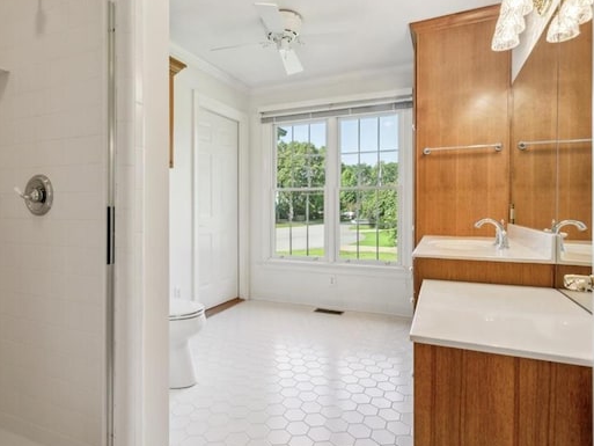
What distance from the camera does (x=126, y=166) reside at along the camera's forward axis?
4.11ft

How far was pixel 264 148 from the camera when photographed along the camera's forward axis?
14.2 feet

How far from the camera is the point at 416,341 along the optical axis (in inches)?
42.9

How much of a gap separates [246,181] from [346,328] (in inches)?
79.8

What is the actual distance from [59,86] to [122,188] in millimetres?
508

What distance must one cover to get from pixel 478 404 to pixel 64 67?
5.80 ft

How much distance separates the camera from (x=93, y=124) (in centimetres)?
132

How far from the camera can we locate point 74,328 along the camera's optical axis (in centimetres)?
139

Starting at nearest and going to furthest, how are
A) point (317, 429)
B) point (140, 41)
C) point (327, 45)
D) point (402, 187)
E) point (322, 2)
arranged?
point (140, 41) < point (317, 429) < point (322, 2) < point (327, 45) < point (402, 187)

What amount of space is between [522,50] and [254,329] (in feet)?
9.38

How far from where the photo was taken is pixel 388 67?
3.70 meters

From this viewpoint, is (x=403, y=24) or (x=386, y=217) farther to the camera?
(x=386, y=217)

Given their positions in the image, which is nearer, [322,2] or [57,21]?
[57,21]

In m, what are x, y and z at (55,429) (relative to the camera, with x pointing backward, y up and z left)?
(-1.44, -0.79, 0.93)

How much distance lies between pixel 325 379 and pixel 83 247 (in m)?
1.65

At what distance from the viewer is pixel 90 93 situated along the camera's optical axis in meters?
1.32

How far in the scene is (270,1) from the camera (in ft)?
8.22

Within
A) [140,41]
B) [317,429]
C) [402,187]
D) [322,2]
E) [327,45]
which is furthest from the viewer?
[402,187]

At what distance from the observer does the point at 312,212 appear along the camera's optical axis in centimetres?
422

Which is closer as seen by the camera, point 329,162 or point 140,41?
point 140,41

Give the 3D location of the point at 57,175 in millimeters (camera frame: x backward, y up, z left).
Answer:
(-1390, 179, 901)

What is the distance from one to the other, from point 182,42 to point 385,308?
123 inches

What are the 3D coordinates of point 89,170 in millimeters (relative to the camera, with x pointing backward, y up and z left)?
(-1327, 187, 743)
